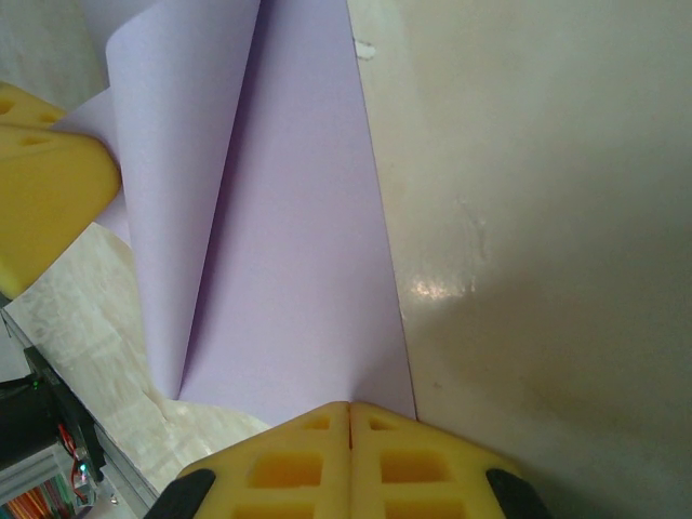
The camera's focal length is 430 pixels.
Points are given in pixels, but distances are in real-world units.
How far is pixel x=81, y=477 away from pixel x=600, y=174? Looks like 46.8 cm.
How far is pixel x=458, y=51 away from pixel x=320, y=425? Looks like 6.7 cm.
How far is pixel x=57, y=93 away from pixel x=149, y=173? Looks like 12.0 cm.
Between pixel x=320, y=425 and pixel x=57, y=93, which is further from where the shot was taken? My answer is pixel x=57, y=93.
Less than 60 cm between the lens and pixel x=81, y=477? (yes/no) Yes
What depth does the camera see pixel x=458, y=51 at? That's 5.4 cm.
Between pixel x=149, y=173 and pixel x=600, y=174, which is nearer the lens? It looks like pixel x=600, y=174 is nearer.
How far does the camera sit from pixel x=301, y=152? 7.9 cm from the camera.
